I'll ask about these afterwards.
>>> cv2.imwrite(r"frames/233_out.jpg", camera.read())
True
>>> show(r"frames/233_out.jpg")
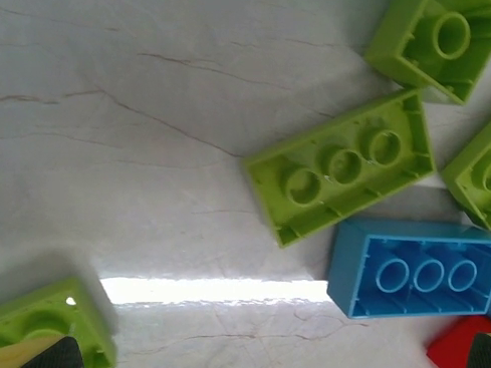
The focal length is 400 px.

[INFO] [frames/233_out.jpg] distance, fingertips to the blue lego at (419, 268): 73 mm
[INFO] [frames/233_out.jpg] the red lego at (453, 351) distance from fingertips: 119 mm
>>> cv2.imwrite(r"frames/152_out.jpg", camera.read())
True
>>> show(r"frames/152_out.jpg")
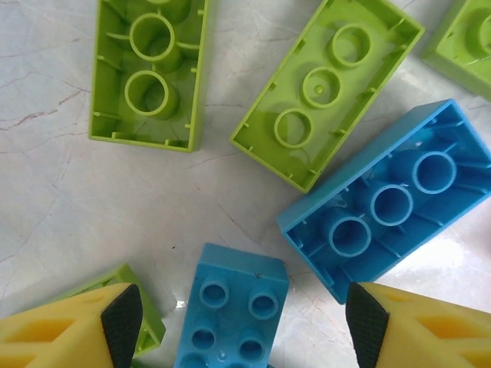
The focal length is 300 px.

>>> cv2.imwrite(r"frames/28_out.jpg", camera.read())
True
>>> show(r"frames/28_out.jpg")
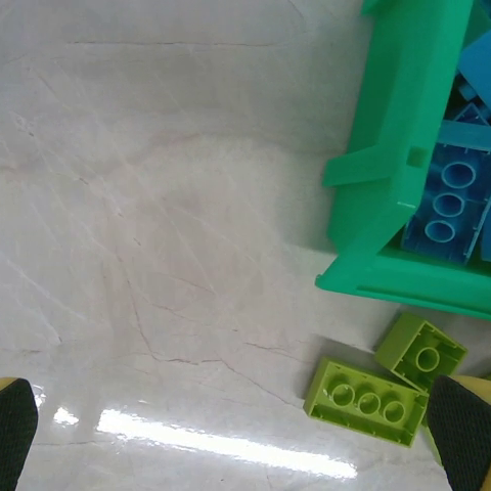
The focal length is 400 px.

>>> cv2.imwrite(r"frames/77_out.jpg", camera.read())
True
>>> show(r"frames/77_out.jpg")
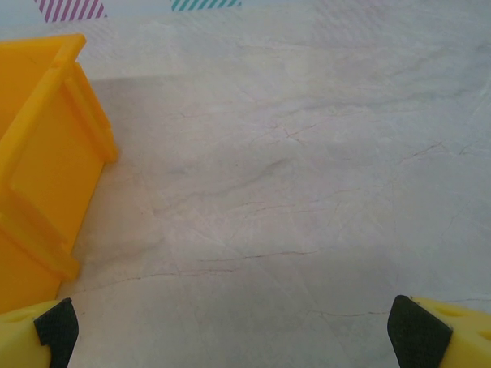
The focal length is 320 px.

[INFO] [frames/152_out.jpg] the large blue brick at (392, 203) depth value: 97 mm
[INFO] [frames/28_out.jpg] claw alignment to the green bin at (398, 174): 58 mm to the right / 34 mm up
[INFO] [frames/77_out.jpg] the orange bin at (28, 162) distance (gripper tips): 117 mm
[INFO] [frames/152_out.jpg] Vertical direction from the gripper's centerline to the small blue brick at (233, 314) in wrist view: Down
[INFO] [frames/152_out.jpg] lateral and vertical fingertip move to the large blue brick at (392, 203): 48 mm to the right / 24 mm up
